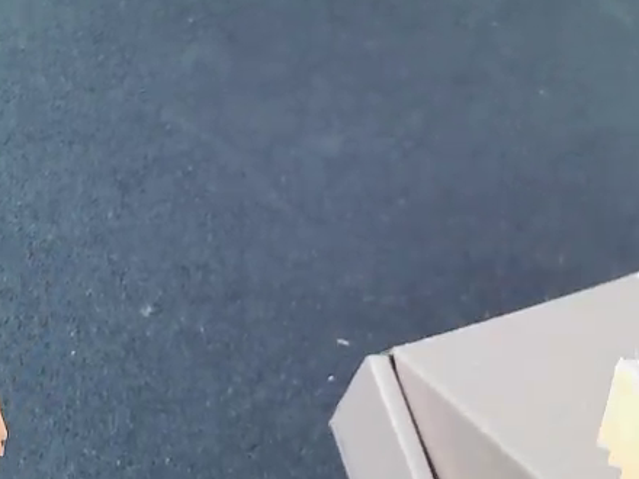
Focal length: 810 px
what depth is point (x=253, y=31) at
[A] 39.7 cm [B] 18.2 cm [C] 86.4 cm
A
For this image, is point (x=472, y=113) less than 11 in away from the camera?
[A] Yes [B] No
B
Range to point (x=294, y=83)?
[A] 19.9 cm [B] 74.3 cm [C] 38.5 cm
C
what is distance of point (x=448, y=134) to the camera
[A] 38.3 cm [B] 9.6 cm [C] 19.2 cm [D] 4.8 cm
A
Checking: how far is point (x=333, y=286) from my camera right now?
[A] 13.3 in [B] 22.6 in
A
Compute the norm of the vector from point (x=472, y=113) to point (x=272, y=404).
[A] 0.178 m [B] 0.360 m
A
